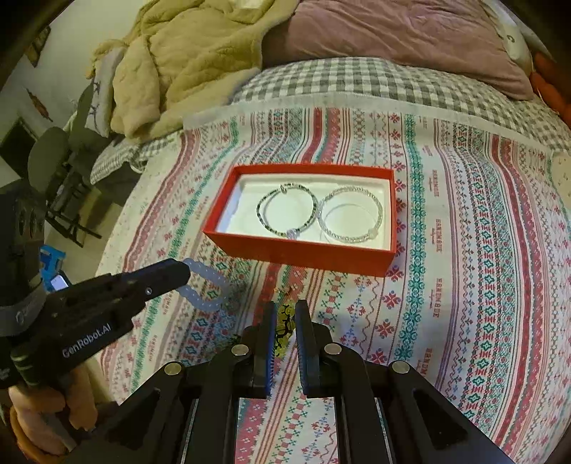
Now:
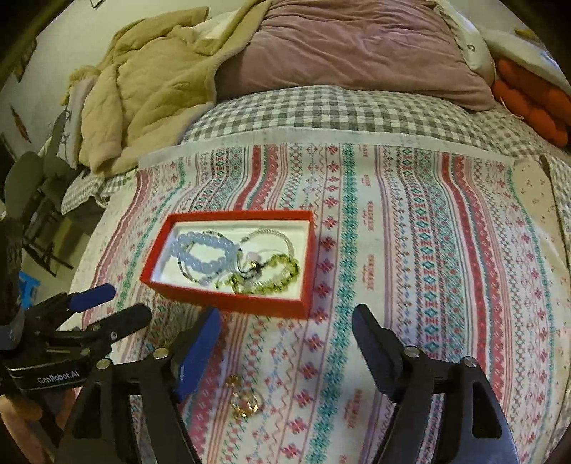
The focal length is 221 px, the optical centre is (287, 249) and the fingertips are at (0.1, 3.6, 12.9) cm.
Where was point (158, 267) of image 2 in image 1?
[224, 219]
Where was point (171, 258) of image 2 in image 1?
[238, 210]
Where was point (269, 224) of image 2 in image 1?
[346, 180]
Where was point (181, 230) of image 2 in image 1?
[247, 183]
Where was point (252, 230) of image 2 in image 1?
[330, 184]
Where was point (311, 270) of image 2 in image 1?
[393, 225]
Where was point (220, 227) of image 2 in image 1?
[294, 180]
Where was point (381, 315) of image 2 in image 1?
[449, 276]
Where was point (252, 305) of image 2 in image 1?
[337, 258]
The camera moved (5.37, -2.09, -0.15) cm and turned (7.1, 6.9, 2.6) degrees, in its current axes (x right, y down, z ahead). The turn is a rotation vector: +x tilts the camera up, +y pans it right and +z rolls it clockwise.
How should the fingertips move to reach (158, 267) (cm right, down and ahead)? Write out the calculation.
In image 1: (224, 219)
Lens distortion: too large to triangulate
Depth ~ 22.9 cm
Right of the camera ~ -15.2 cm
Down from the camera ~ 2.1 cm
From the fingertips = (right, down, depth) - fingertips = (-15.2, 2.1, 22.9) - (0.1, 3.6, 12.9) = (-15.3, -1.5, 10.0) cm
Between the fingers? no
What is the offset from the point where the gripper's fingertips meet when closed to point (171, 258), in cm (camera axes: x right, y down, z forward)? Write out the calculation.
In image 1: (238, 210)
Lens distortion: too large to triangulate
Depth ~ 24.1 cm
Right of the camera ~ -14.0 cm
Down from the camera ~ 1.0 cm
From the fingertips = (right, down, depth) - fingertips = (-14.0, 1.0, 24.1) - (0.1, 3.6, 12.9) = (-14.1, -2.6, 11.2) cm
Between the fingers? no
